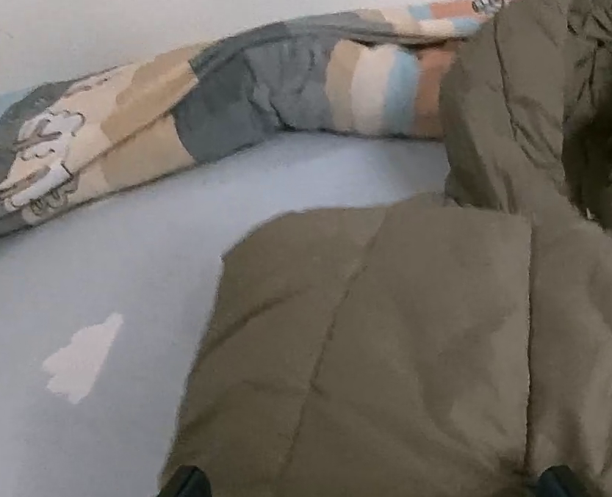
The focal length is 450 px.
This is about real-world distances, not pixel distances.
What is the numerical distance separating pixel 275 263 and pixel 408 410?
91 mm

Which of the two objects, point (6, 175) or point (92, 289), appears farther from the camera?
point (6, 175)

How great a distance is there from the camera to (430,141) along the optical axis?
465mm

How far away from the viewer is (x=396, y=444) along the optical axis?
0.406ft

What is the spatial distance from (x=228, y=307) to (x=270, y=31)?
411 millimetres

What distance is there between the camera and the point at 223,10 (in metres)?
0.86

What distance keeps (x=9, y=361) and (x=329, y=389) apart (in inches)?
13.18

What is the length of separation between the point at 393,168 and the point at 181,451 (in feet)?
1.13

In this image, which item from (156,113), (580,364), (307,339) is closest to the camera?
(580,364)

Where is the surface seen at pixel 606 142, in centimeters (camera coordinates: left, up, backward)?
(-26.7, 11.4, -34.5)

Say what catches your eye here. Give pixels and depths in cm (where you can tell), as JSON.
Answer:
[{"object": "olive-green puffer jacket", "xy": [451, 370]}, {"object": "light blue bed sheet", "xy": [9, 385], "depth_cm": 30.5}, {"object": "rolled patterned blanket", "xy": [156, 113], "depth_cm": 50.4}]

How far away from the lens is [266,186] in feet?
1.49

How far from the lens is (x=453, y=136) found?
299 mm

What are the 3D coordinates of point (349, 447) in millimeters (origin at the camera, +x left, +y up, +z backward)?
(-12, -60, -127)

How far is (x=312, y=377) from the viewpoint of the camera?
149 mm

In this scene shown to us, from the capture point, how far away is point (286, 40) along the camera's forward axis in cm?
47.8

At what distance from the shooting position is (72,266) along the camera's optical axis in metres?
0.43

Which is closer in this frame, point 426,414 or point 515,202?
point 426,414
